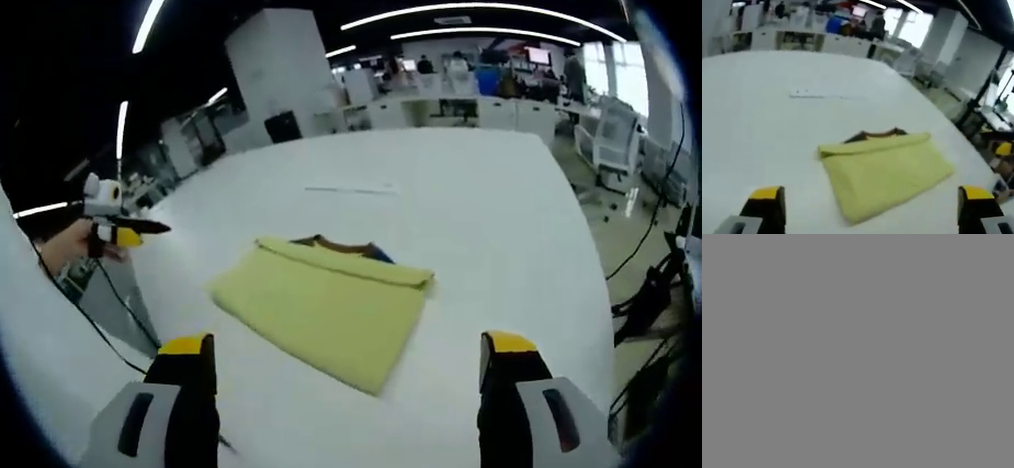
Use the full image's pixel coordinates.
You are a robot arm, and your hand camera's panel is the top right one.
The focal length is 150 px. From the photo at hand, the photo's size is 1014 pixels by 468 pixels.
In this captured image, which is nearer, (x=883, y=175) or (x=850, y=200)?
(x=850, y=200)

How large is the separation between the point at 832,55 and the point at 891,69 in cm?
46.5

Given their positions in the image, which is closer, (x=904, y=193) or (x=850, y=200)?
(x=850, y=200)

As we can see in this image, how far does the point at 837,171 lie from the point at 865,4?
8691mm

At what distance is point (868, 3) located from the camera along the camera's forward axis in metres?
6.340

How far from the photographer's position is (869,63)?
1047mm

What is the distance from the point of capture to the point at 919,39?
5079mm

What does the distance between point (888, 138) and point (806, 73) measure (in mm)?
476

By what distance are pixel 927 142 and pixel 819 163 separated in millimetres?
360

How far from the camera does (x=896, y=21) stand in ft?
20.341

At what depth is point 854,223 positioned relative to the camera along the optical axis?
21.4 cm

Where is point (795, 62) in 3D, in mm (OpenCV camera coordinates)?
(-349, -303, 723)

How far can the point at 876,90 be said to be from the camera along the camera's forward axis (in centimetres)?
68.5

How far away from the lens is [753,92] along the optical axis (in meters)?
0.426

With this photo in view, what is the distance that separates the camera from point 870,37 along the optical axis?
2394 mm

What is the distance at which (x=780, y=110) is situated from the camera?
396 millimetres

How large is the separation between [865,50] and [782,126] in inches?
92.99

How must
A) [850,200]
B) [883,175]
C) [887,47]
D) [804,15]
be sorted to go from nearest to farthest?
[850,200], [883,175], [804,15], [887,47]

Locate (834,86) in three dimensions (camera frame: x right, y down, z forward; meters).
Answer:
(-0.100, -0.127, 0.602)

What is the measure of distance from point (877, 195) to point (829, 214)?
108 millimetres

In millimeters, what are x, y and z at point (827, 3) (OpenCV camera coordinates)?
(-1352, -4578, 4586)

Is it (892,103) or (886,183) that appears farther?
(892,103)

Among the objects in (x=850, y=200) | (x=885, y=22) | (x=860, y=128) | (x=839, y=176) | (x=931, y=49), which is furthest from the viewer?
(x=885, y=22)
